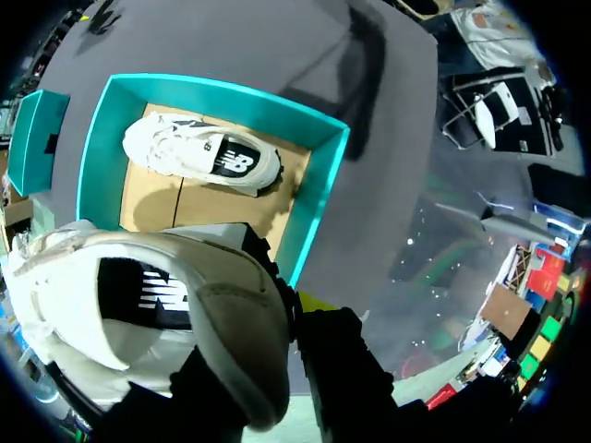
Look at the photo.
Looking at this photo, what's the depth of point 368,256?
Point 368,256 sits about 41.2 centimeters away.
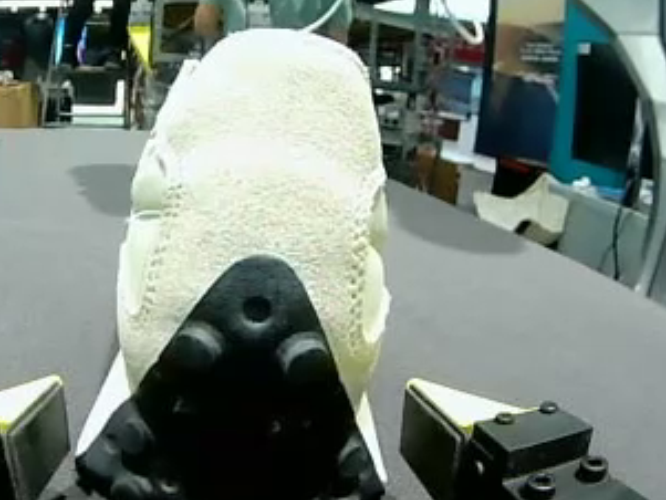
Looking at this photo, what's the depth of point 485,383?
Point 485,383 sits about 19.8 centimeters away.
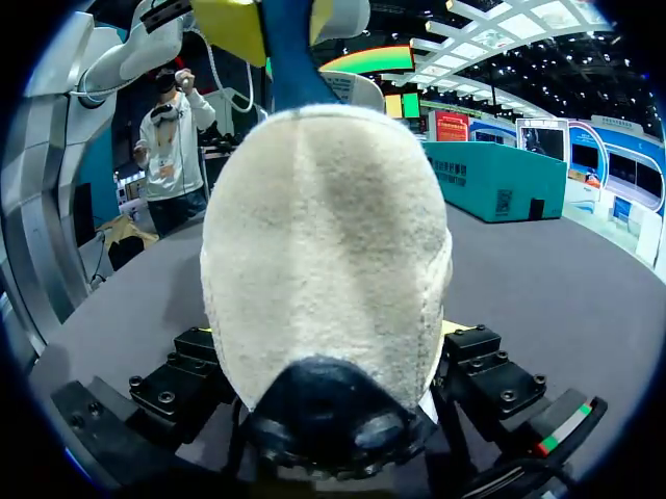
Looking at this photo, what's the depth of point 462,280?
Point 462,280 sits about 18.6 centimeters away.
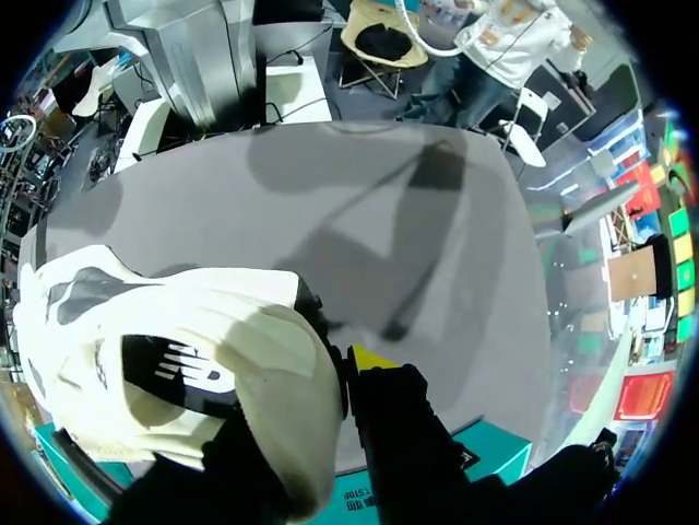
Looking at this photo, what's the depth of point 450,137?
Point 450,137 sits about 42.7 centimeters away.
